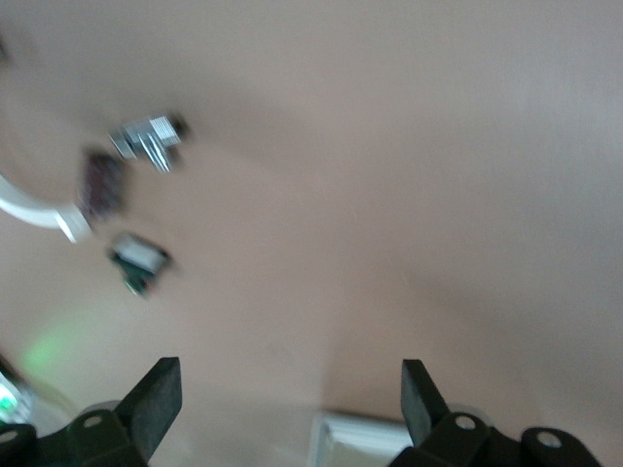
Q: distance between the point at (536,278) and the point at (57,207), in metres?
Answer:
About 0.479 metres
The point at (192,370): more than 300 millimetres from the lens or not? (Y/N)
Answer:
Y
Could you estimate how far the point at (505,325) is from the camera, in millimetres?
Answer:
About 370 millimetres
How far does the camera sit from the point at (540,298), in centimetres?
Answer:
About 34.9 centimetres
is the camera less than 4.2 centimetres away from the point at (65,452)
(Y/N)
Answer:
N
